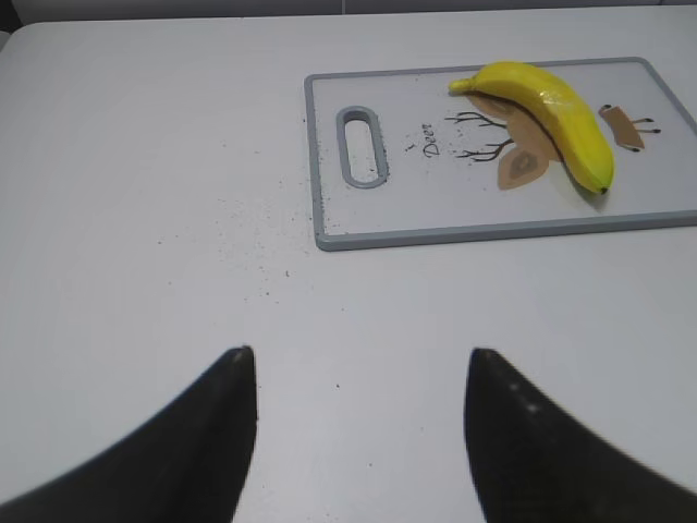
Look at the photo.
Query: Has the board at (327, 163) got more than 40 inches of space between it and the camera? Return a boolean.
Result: false
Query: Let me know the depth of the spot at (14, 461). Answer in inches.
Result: It's roughly 12.8 inches from the lens.
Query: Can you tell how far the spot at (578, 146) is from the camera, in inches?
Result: 17.1 inches or so.
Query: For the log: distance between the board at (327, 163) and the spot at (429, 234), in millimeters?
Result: Best guess: 119 millimeters.
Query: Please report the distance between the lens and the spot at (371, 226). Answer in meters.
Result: Depth: 0.430 meters.
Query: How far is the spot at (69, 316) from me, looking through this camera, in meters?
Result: I'd say 0.390 meters.
